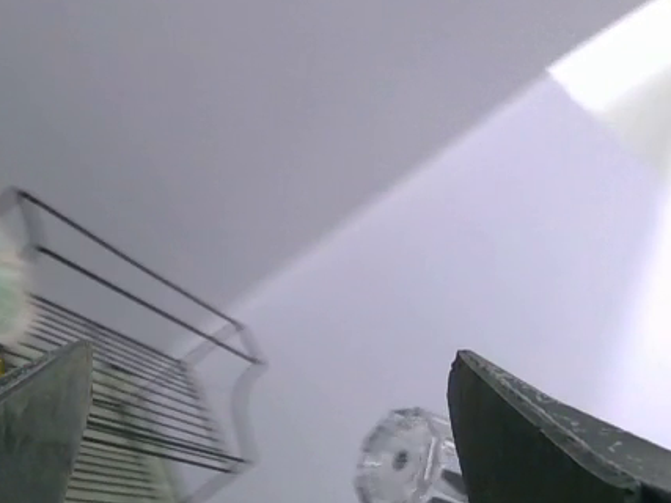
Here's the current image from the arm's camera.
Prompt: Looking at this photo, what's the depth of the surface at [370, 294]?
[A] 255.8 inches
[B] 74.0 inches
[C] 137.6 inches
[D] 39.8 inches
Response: [D] 39.8 inches

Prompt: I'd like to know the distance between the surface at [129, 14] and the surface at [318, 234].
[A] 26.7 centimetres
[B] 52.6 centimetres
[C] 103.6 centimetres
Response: [B] 52.6 centimetres

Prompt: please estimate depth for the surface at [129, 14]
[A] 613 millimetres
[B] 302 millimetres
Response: [A] 613 millimetres

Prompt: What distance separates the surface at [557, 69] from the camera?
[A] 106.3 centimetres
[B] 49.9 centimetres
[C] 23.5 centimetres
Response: [A] 106.3 centimetres

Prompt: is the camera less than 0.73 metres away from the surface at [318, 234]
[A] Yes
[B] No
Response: [B] No

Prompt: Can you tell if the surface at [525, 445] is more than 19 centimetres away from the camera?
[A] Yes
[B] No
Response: [B] No

